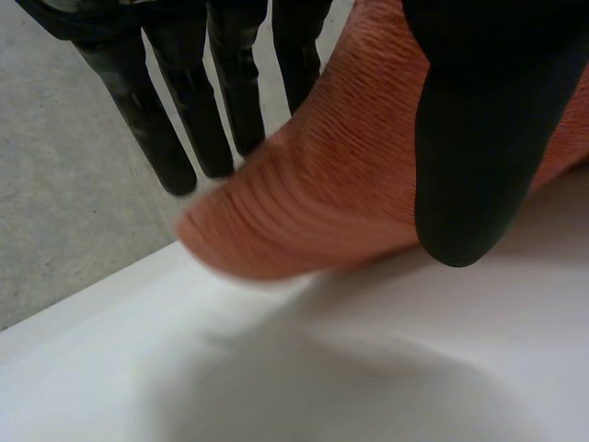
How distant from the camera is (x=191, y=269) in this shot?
0.356 metres

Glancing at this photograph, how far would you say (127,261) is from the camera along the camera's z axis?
1.673 ft

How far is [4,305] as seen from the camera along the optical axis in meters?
0.435

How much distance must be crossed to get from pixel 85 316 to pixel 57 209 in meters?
0.181

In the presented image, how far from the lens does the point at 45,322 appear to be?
1.301ft

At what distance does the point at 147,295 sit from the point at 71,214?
0.220 metres

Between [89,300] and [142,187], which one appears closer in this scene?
[89,300]

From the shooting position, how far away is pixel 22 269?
1.457 feet

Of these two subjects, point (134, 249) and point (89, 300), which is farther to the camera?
point (134, 249)

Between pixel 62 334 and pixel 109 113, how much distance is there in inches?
11.99

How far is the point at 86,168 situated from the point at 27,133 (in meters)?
0.075

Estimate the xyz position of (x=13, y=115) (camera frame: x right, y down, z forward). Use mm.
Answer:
(-343, -132, 435)

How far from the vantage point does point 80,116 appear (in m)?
0.474

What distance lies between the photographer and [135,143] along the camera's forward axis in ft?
1.685

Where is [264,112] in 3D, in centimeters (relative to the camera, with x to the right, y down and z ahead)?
(-5.3, -19.4, 62.8)

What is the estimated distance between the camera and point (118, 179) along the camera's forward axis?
50.1cm

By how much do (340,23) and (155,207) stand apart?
0.516m

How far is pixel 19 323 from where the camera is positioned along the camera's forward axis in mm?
436

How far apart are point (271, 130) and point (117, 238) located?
0.307 meters

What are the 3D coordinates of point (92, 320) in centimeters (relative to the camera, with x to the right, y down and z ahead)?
(-18.9, 9.0, 33.5)
